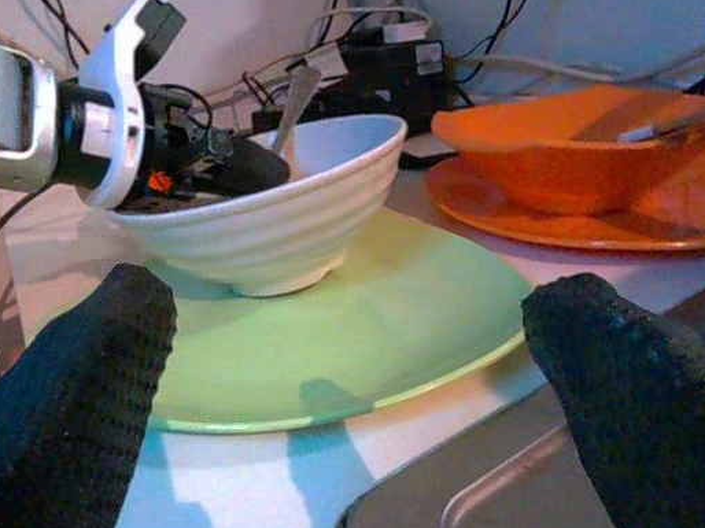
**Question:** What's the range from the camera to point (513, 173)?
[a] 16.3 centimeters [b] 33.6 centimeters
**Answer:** b

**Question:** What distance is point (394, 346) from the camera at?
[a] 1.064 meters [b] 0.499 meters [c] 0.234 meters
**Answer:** c

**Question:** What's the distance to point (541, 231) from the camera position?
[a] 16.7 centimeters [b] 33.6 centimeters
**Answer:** b

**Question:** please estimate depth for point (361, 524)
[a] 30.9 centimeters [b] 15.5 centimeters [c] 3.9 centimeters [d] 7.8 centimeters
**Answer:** b

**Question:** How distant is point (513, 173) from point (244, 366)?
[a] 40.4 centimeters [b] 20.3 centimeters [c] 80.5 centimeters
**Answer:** b

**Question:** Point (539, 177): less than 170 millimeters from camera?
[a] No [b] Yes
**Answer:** a

